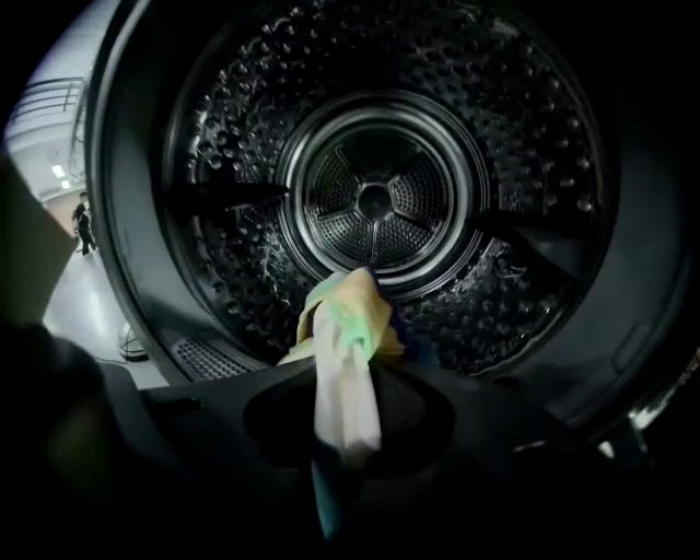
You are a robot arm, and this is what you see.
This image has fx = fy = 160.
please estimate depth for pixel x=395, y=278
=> Close to 0.489 m.
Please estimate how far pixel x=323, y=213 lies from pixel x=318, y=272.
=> They're about 0.179 m apart.
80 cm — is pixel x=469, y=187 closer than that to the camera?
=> Yes.
